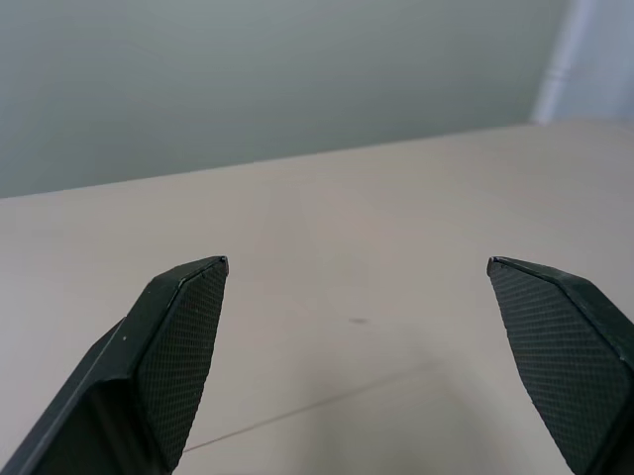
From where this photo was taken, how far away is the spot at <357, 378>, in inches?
7.6 in

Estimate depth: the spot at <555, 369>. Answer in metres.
0.074 m

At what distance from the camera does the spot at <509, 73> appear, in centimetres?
81.9 cm

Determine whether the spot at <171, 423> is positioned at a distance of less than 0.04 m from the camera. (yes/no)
no

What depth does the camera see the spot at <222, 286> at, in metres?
0.099 m

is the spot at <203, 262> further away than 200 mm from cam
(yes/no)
no

